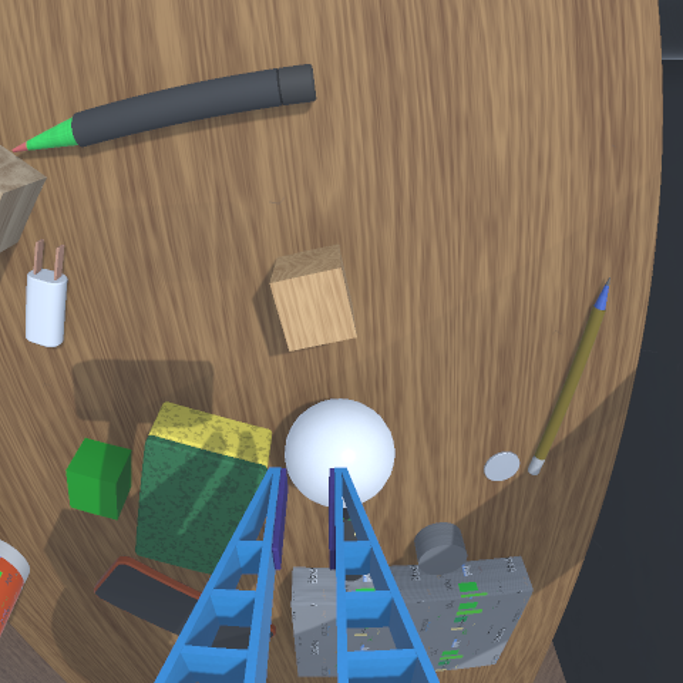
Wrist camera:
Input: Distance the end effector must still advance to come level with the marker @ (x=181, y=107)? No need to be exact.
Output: 11 centimetres
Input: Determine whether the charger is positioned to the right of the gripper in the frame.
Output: nope
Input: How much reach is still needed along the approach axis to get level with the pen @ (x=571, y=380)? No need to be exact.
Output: 13 centimetres
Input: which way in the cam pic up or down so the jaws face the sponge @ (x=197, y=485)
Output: down
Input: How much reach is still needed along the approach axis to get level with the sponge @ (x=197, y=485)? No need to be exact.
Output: 9 centimetres
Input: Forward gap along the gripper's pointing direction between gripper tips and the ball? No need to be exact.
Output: 8 centimetres
